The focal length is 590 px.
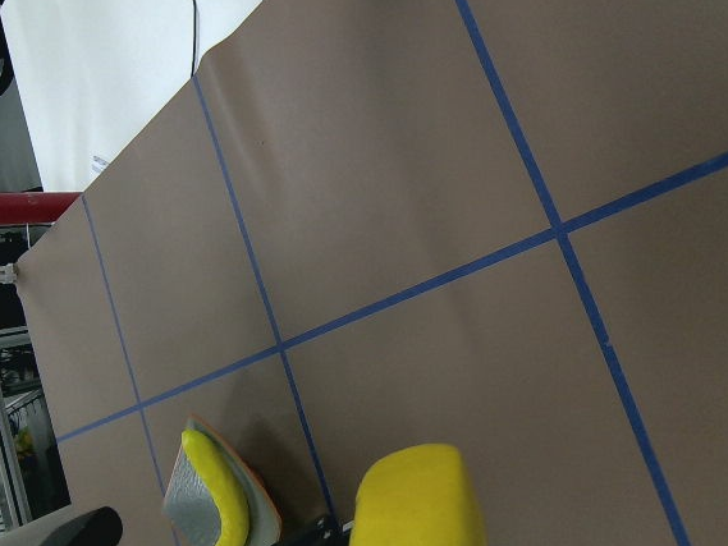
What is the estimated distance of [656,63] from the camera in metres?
0.443

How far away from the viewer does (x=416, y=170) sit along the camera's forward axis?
59.6 cm

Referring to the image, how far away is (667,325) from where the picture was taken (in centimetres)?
46.1

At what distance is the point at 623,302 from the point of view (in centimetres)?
48.0

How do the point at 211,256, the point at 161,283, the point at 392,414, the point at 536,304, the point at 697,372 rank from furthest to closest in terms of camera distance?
the point at 161,283, the point at 211,256, the point at 392,414, the point at 536,304, the point at 697,372

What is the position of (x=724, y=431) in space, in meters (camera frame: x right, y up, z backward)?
(0.271, -0.119, -0.443)

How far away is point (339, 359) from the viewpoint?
2.297 feet

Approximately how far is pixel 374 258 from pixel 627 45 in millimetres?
318

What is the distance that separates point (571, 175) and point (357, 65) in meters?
0.265

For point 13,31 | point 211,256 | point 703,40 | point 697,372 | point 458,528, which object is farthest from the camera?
point 13,31

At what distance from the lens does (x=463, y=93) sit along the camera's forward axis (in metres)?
0.551

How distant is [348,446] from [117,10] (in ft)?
3.096

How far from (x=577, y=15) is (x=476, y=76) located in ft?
0.327

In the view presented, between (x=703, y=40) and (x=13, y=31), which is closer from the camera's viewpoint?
(x=703, y=40)

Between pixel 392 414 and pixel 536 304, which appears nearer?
pixel 536 304

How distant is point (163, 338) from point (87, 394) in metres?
0.328

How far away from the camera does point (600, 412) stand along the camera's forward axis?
50.4cm

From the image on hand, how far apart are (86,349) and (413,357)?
0.780 m

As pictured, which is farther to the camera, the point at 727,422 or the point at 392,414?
the point at 392,414

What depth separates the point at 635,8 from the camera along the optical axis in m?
0.448

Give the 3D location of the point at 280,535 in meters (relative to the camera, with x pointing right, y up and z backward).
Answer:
(-0.111, -0.350, -0.795)

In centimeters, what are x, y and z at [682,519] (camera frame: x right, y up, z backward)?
(25.3, -19.6, -47.1)

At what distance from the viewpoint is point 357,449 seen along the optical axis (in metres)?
0.697
